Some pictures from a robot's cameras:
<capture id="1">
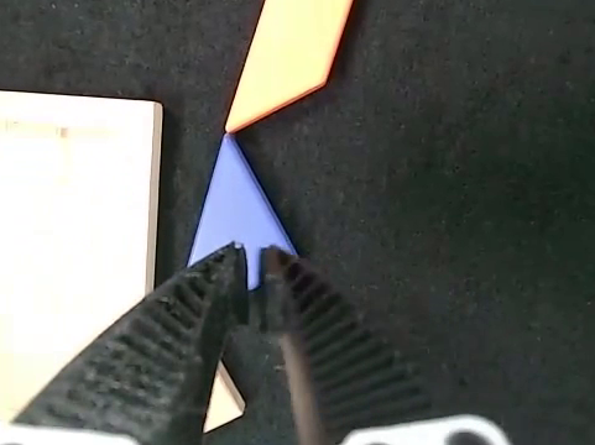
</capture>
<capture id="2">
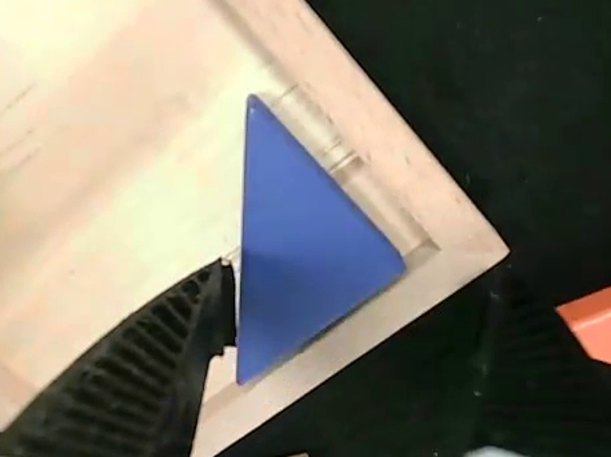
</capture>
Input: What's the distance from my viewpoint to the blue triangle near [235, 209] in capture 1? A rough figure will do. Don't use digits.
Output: one hundred ninety-three millimetres
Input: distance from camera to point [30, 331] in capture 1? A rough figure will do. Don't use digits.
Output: two hundred ten millimetres
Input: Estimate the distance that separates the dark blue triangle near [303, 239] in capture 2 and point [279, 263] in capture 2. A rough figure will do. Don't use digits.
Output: nine millimetres
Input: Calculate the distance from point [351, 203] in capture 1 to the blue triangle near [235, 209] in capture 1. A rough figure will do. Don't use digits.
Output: forty millimetres
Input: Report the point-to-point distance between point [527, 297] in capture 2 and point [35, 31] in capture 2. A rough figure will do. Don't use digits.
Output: one hundred fourteen millimetres
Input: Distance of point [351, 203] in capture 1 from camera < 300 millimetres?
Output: yep
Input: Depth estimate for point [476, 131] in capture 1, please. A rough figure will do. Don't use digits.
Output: one hundred eighty-nine millimetres
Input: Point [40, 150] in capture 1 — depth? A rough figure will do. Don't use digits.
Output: one hundred ninety-nine millimetres
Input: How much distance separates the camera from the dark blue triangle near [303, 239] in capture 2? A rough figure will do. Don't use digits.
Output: one hundred forty-one millimetres
